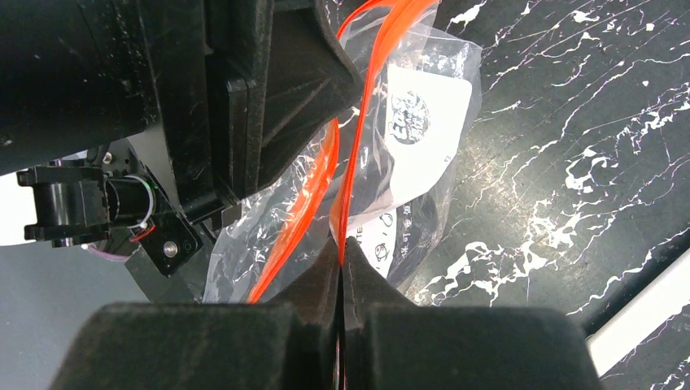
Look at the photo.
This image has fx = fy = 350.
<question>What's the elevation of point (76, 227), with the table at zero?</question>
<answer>Approximately 0.126 m</answer>
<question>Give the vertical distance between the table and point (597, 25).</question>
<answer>Approximately 0.000 m</answer>
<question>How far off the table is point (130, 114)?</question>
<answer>Approximately 0.310 m</answer>
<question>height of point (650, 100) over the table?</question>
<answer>Approximately 0.000 m</answer>
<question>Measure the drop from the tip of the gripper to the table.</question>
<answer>Approximately 0.230 m</answer>
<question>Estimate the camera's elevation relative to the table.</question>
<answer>Approximately 0.372 m</answer>
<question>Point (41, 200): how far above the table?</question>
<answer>Approximately 0.146 m</answer>
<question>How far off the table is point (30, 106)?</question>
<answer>Approximately 0.326 m</answer>
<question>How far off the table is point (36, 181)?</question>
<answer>Approximately 0.148 m</answer>
